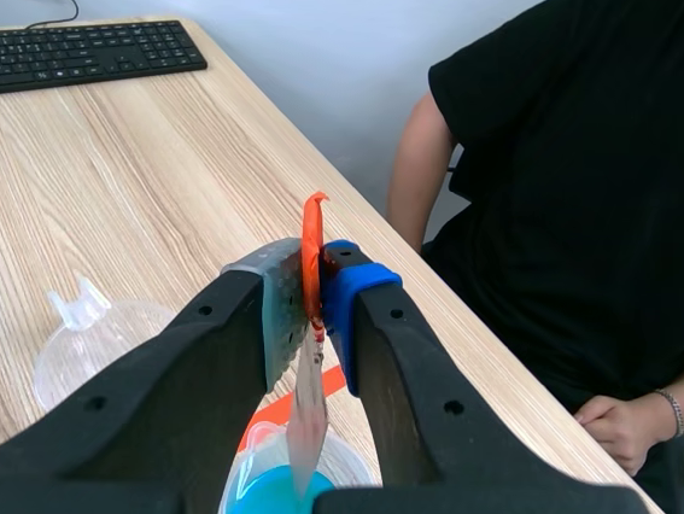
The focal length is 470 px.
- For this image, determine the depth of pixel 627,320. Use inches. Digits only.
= 22.7
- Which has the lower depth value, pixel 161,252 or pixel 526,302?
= pixel 161,252
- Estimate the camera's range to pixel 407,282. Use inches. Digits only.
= 20.2
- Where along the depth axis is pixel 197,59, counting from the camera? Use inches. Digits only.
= 26.8
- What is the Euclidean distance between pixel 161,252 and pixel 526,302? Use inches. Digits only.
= 18.2
